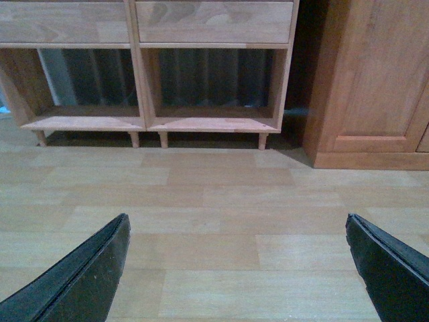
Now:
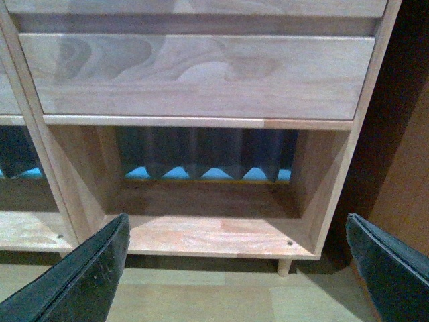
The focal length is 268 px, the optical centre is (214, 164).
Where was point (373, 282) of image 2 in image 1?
on the gripper
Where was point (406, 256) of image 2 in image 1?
on the gripper
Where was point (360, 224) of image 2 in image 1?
on the gripper
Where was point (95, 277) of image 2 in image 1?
on the gripper
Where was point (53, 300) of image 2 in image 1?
on the gripper
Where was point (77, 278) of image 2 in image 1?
on the gripper
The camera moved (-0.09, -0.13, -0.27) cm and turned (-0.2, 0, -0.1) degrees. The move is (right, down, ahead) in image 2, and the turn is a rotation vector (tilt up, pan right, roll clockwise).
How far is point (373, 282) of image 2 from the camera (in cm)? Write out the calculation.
Match in image 1: it moves with the camera, so can't triangulate
Depth by eye ≈ 8.6 cm
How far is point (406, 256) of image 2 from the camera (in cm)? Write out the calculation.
Match in image 1: it moves with the camera, so can't triangulate
Depth by eye ≈ 7.5 cm
